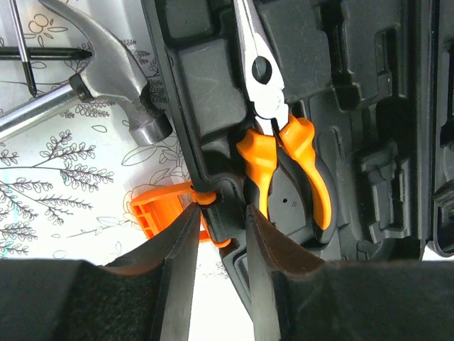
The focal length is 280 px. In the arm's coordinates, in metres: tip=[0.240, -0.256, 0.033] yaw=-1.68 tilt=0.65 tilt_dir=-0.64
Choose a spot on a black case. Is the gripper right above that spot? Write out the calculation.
Black case: at (366, 65)
Where the gripper would land: (221, 208)
Gap right in the picture ≈ 0.083 m
Gap up in the picture ≈ 0.074 m
Picture right, in the arm's axes = (cos(yaw), sin(yaw)) = (cos(-1.68), sin(-1.68)) = (-0.109, -0.994)
Picture up, in the arm's axes = (-sin(yaw), cos(yaw)) = (0.994, -0.109)
Move = gap right × picture right + gap up × picture up = 0.083 × (-0.109, -0.994) + 0.074 × (0.994, -0.109) = (0.065, -0.091) m
New position = tip + move = (0.240, -0.256) + (0.065, -0.091) = (0.305, -0.347) m
Distance to move = √(0.065² + (-0.091)²) = 0.112 m
Lined up (within 0.02 m)? 0.112 ≥ 0.02, so no
